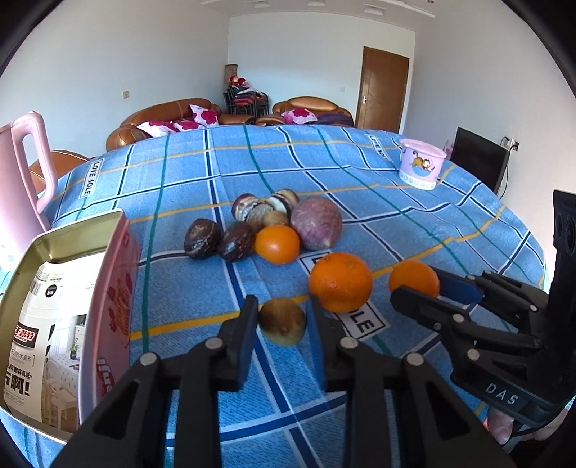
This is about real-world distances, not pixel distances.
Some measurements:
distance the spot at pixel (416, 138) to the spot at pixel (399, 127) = 55 cm
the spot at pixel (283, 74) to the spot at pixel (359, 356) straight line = 452 cm
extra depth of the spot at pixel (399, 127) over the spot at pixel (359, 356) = 332 cm
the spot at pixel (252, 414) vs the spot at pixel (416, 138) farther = The spot at pixel (416, 138)
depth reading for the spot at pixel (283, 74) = 320 cm
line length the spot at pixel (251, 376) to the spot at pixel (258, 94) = 425 cm
